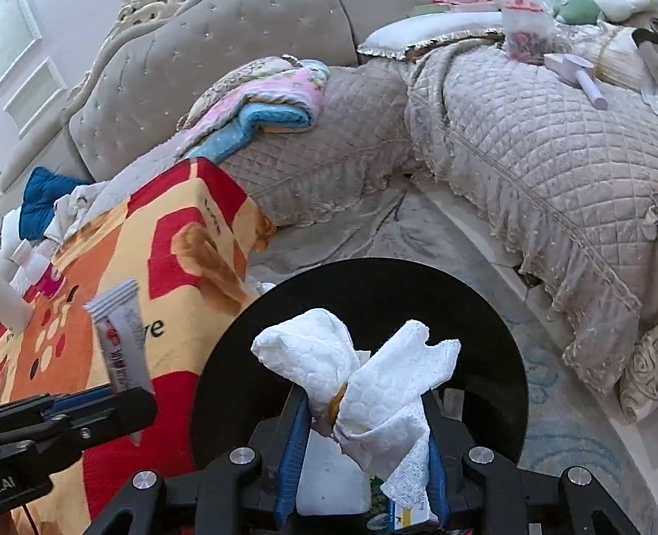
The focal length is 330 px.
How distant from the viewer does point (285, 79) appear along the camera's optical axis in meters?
0.892

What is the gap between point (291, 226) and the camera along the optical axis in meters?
1.150

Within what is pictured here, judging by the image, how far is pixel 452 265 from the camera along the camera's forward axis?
825 mm

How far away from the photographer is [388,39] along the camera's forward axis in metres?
1.121

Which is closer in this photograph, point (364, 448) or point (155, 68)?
point (364, 448)

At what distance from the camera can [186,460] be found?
0.159m

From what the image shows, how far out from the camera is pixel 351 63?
4.626 ft

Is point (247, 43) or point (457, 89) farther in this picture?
point (247, 43)

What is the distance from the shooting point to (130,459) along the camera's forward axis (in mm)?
158

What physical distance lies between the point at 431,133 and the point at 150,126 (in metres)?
1.256

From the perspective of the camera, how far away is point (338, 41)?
4.344ft

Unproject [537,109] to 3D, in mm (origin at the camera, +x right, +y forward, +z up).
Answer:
(387, 496, 319)

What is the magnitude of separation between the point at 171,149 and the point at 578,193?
126.1cm

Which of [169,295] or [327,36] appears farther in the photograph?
[327,36]

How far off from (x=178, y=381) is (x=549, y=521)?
219 millimetres

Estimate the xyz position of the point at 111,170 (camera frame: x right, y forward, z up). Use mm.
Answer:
(-1130, 1417, 534)

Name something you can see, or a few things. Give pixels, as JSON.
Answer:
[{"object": "small box", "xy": [398, 513]}]

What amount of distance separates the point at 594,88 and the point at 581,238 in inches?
13.02
